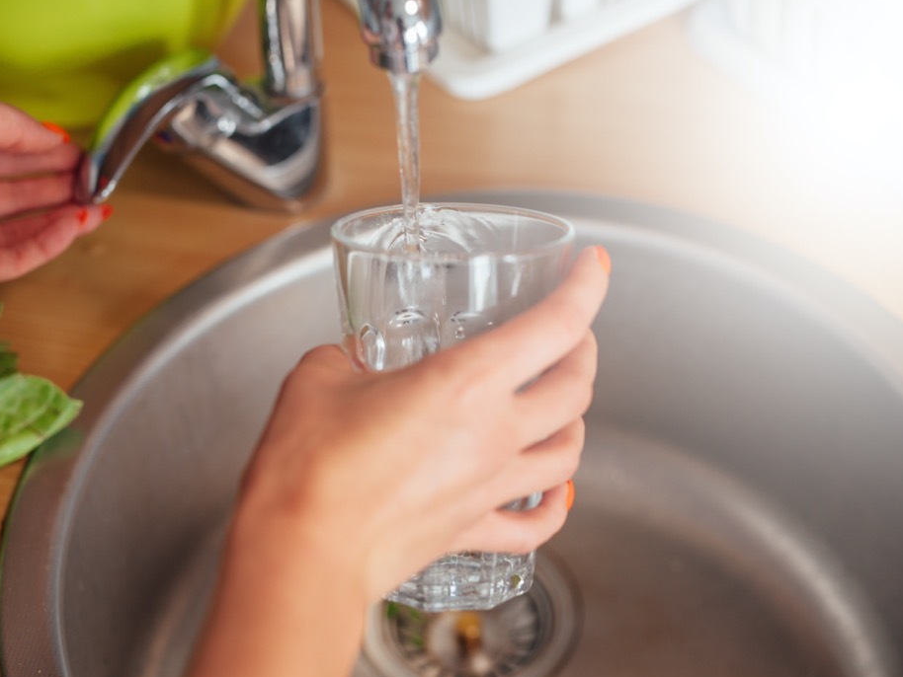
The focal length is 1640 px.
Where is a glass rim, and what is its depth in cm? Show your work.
Position in the image: (455, 205)
Edges: (330, 232), (574, 232)
Size in pixels = 574 − 330 = 244 px
Real size ≈ 8.5 cm
Depth = focal length × real size / size in pixels = 1640 × 8.5 / 244 = 57.1 cm
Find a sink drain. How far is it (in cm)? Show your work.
Position in the image: (477, 644)
Edges: (372, 666), (577, 621)
Size in pixels = √((577 − 372)² + (666 − 621)²) = 210 px
Real size ≈ 9.6 cm
Depth = focal length × real size / size in pixels = 1640 × 9.6 / 210 = 75.0 cm
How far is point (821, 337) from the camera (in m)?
0.705
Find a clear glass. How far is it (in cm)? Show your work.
Position in the image: (439, 314)
Edges: (436, 207), (464, 608)
Size in pixels = √((464 − 436)² + (608 − 207)²) = 402 px
Real size ≈ 14.6 cm
Depth = focal length × real size / size in pixels = 1640 × 14.6 / 402 = 59.6 cm
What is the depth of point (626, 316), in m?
0.781
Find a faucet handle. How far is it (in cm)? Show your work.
Position in the image: (210, 133)
Edges: (101, 121), (322, 145)
Size in pixels = √((322 − 101)² + (145 − 121)²) = 222 px
Real size ≈ 10.0 cm
Depth = focal length × real size / size in pixels = 1640 × 10.0 / 222 = 73.9 cm
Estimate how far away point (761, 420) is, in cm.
76.9
